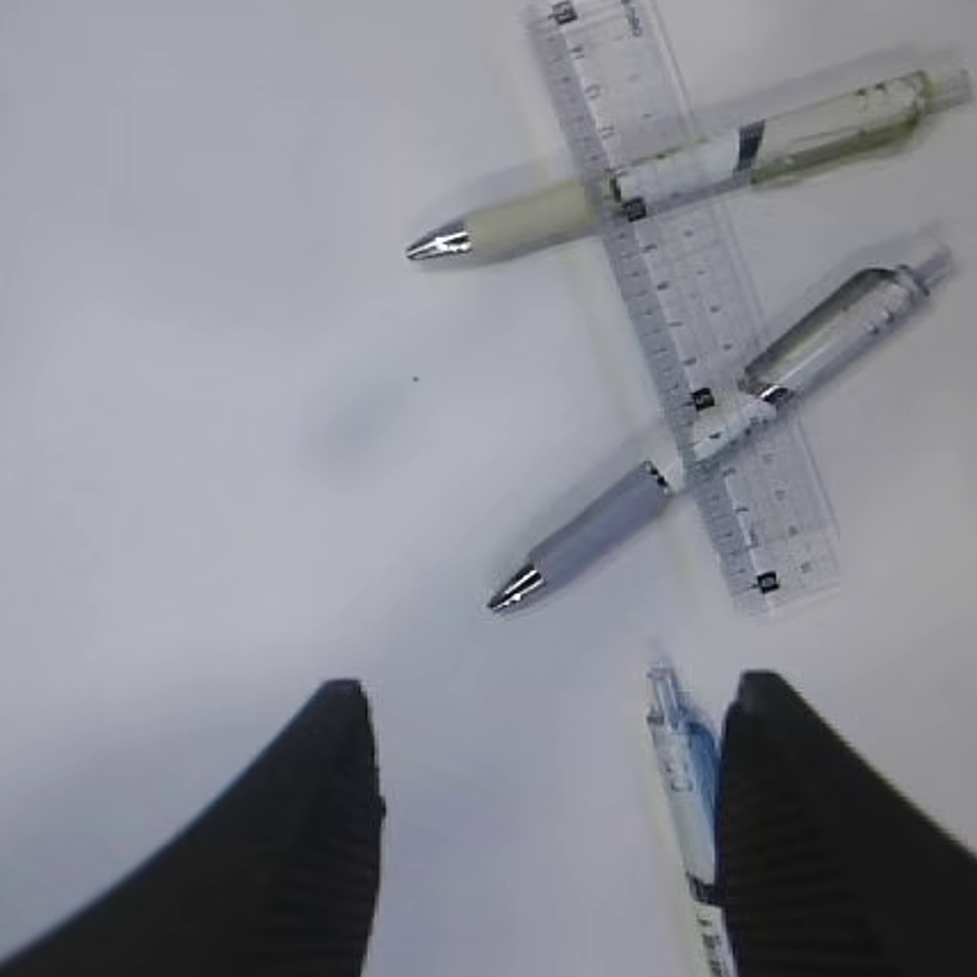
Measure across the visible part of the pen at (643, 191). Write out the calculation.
Real size: about 14.7 cm
Edge pixels: (427, 259), (969, 89)
Size in the image = sqrt((969 - 427)^2 + (259 - 89)^2) = 568 px
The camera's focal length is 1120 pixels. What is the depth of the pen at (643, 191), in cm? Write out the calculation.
Distance from the camera = focal length * real size / size in the image = 1120 * 14.7 / 568 = 29.0 cm
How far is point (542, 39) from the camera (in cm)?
28.4
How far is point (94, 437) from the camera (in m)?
0.286
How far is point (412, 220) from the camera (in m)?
0.287
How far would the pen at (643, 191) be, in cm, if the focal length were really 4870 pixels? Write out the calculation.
Distance from the camera = focal length * real size / size in the image = 4870 * 14.7 / 568 = 126.0 cm
